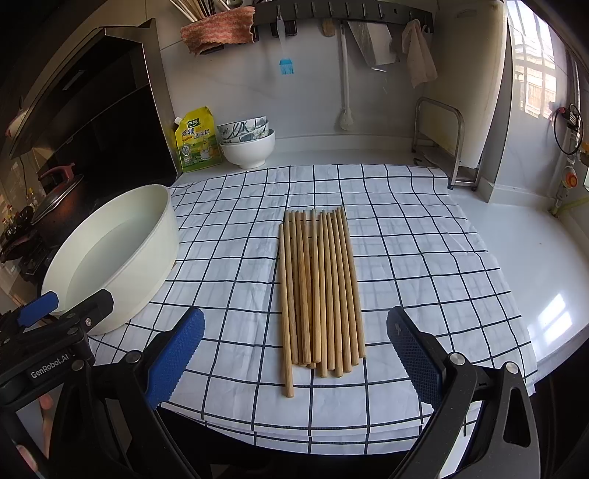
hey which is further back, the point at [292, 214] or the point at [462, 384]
point at [292, 214]
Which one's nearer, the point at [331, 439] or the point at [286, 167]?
point at [331, 439]
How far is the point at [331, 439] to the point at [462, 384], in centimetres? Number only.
13.9
